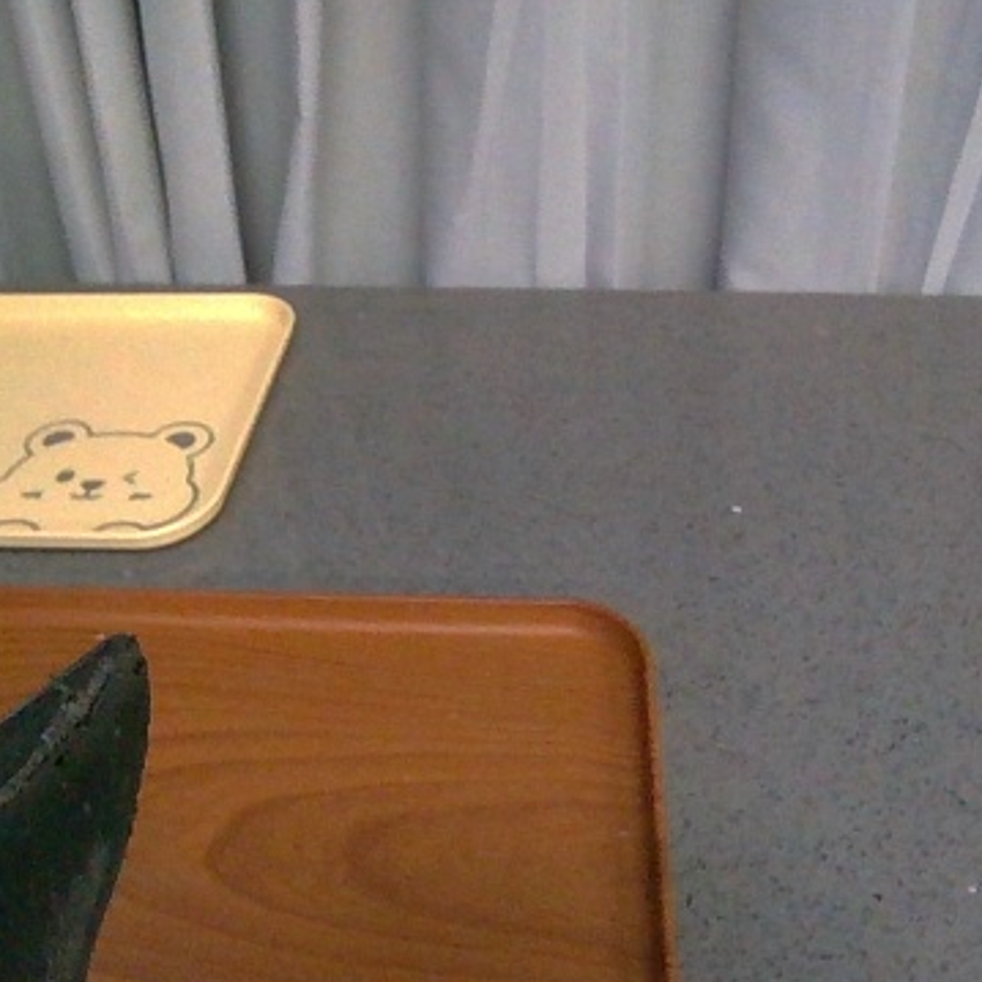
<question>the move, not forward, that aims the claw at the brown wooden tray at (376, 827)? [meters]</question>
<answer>0.05 metres left; 0.23 metres down.</answer>
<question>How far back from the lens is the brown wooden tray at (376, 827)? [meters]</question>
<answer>0.36 metres.</answer>
